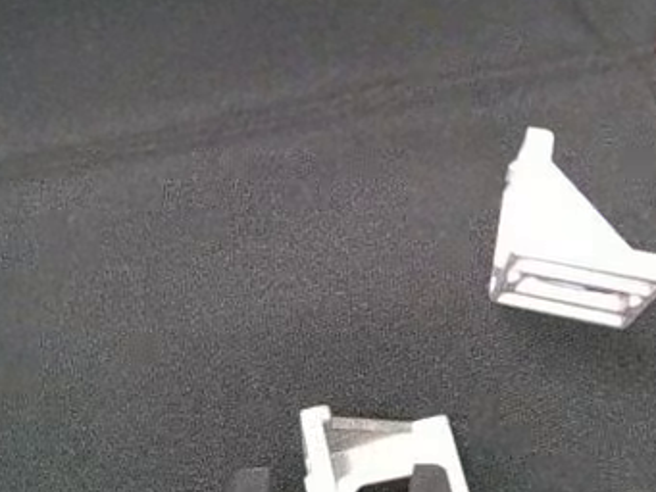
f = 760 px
**Question:** How far is the point at (266,233) from where the picture was taken? Answer in a sentence.
**Answer:** Relative to the camera, the point at (266,233) sits at a depth of 9.2 inches.

**Question:** Estimate, in the real 3D scene, the distance from the small silver metal angle iron at (374,475) to the point at (266,233). Answer in a sentence.
**Answer:** Between the small silver metal angle iron at (374,475) and the point at (266,233), the distance is 3.2 inches.

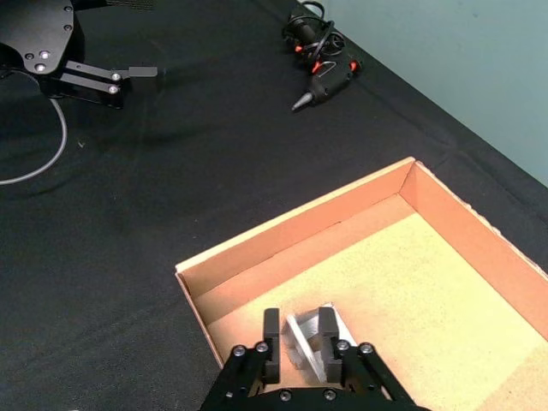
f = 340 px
**Question:** How far is the angle iron at (300,351) from where the picture was taken? Answer in a sentence.
**Answer:** Relative to the camera, the angle iron at (300,351) sits at a depth of 7.7 inches.

**Question:** Estimate, in the real 3D scene, the distance from the angle iron at (300,351) to the point at (191,68). Answer in a sentence.
**Answer:** Between the angle iron at (300,351) and the point at (191,68), the distance is 13.4 inches.

